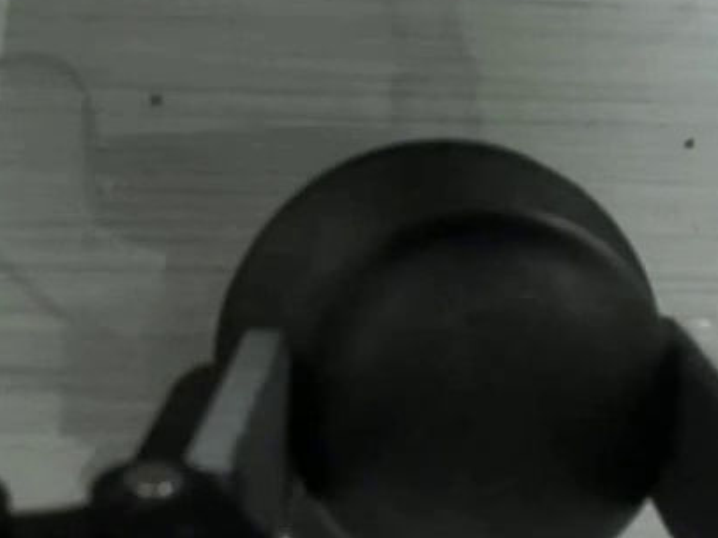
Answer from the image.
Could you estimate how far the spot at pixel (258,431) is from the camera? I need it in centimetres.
Around 14.0 cm.
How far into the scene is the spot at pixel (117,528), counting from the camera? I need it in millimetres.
Around 112 mm.
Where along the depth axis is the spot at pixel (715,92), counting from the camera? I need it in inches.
Around 8.6 in.
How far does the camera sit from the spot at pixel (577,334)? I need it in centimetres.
Around 15.7 cm.
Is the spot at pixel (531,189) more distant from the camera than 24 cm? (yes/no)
No.
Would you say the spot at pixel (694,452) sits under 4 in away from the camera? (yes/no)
No.
